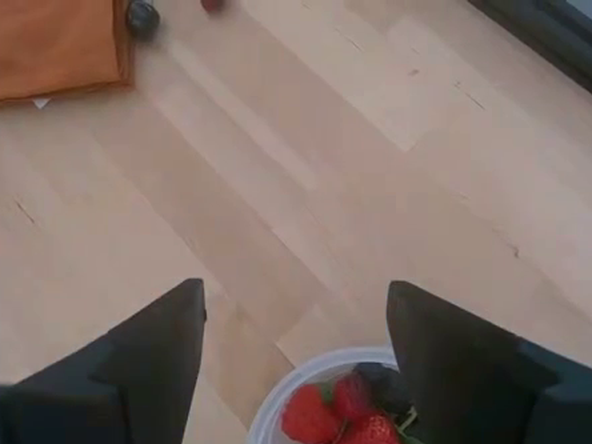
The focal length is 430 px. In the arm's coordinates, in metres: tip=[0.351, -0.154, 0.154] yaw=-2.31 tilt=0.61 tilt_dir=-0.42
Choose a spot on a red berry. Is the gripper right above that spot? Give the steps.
Red berry: at (354, 404)
Spot straight below the gripper: (328, 323)
Error right in the image ≈ 0.013 m
Error up in the image ≈ -0.040 m
Image right, in the arm's axes = (cos(yaw), sin(yaw)) = (cos(-2.31), sin(-2.31)) = (-0.674, -0.739)
Image up, in the arm's axes = (-sin(yaw), cos(yaw)) = (0.739, -0.674)
Move = error right · image right + error up · image up = 0.013 · (-0.674, -0.739) + (-0.040) · (0.739, -0.674) = (-0.038, 0.017) m
Target = tip + move = (0.351, -0.154) + (-0.038, 0.017) = (0.313, -0.137) m
Length of the move = √((-0.038)² + 0.017²) = 0.042 m
Lined up (within 0.02 m)? 0.042 ≥ 0.02, so no
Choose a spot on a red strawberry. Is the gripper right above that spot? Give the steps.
Red strawberry: at (312, 424)
Spot straight below the gripper: (328, 323)
Error right in the image ≈ -0.007 m
Error up in the image ≈ -0.050 m
Image right, in the arm's axes = (cos(yaw), sin(yaw)) = (cos(-2.31), sin(-2.31)) = (-0.674, -0.739)
Image up, in the arm's axes = (-sin(yaw), cos(yaw)) = (0.739, -0.674)
Move = error right · image right + error up · image up = -0.007 · (-0.674, -0.739) + (-0.050) · (0.739, -0.674) = (-0.032, 0.039) m
Target = tip + move = (0.351, -0.154) + (-0.032, 0.039) = (0.319, -0.115) m
Length of the move = √((-0.032)² + 0.039²) = 0.050 m
Lined up (within 0.02 m)? 0.050 ≥ 0.02, so no
